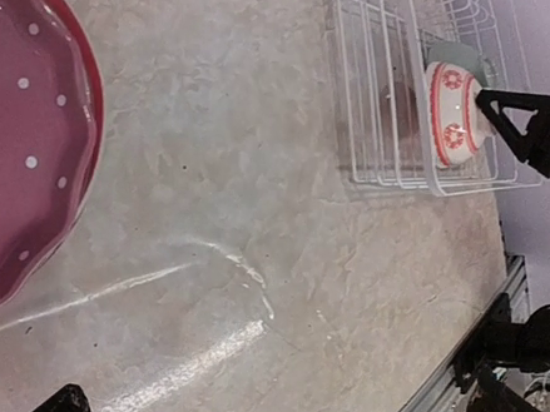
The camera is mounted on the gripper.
distance camera to pixel (153, 322) = 298 mm.
larger camera distance pixel (506, 203) or pixel (67, 113) = Pixel (506, 203).
pixel (154, 90) depth estimate = 308 mm.
pixel (479, 138) depth estimate = 407 mm.
range to pixel (358, 123) = 451 mm.
camera depth of pixel (252, 94) = 365 mm.
spatial distance pixel (252, 94) to pixel (358, 123) = 138 mm.
